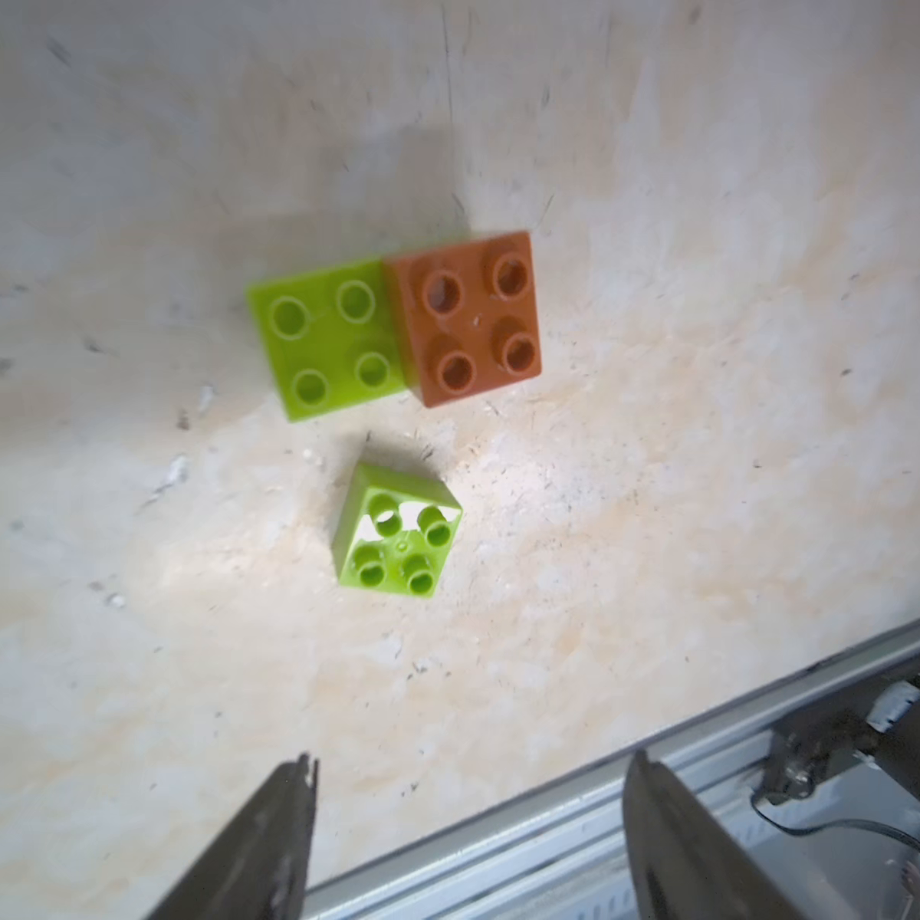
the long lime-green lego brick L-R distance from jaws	3.4cm left
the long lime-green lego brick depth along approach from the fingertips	6.4cm
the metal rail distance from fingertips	21.2cm
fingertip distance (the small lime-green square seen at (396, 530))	7.0cm
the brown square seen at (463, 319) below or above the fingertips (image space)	above
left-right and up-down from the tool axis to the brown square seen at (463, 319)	0.2cm right / 6.7cm up
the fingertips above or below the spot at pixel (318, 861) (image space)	above
